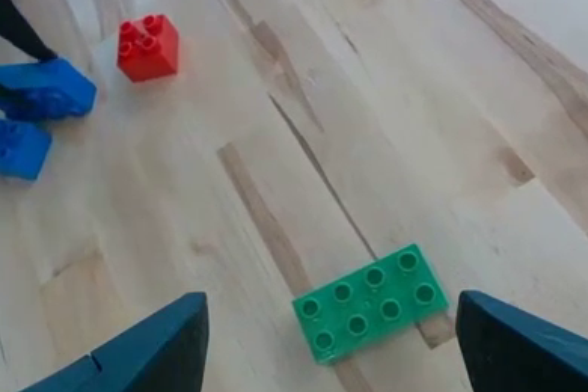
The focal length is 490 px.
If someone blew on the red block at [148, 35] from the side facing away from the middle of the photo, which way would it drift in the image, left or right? Right.
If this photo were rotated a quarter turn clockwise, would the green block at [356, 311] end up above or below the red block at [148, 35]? Below.
